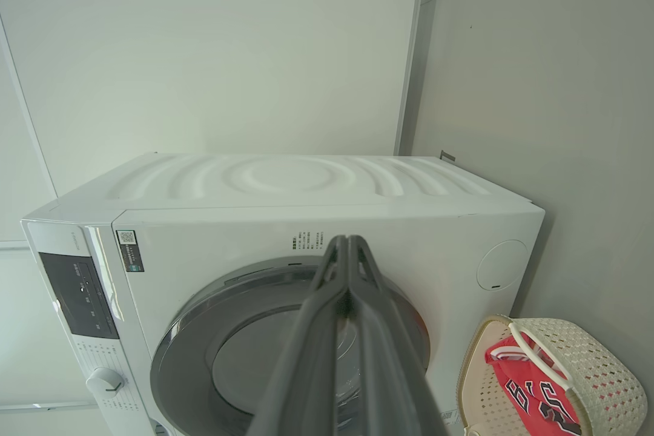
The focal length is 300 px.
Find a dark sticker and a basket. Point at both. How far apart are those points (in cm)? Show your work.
Dark sticker: pixel (128, 243), depth: about 37.7 cm
Basket: pixel (605, 391), depth: about 34.5 cm
Gap in the image plane: about 62.0 cm
Depth gap = 37.7 - 34.5 = 3.2 cm
Distance = sqrt(gap in the image plane^2 + depth gap^2) = sqrt(62.0^2 + 3.2^2) = 62.1 cm
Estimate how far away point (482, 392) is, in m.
0.55
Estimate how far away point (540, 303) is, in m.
0.53
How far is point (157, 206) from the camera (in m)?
0.42
